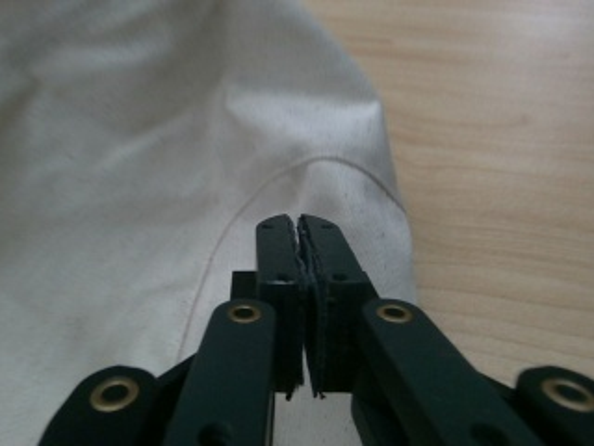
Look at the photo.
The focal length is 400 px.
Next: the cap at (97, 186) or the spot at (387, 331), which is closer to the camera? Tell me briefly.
Going with the spot at (387, 331).

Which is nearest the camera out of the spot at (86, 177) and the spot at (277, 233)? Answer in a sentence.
The spot at (277, 233) is the nearer one.

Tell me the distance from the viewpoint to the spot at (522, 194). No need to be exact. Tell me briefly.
7 in from the camera.

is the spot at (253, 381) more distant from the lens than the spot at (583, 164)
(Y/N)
N

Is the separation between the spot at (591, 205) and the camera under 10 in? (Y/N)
Y

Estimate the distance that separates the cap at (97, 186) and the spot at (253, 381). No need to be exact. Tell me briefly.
approx 5 in

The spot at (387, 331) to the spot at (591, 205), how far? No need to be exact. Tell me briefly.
Straight line: 6 in.

